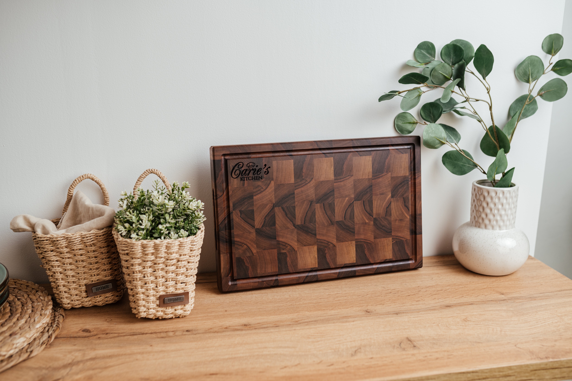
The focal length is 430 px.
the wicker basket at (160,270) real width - 0.123 m
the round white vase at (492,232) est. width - 0.138 m
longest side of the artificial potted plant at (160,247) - 0.244 m
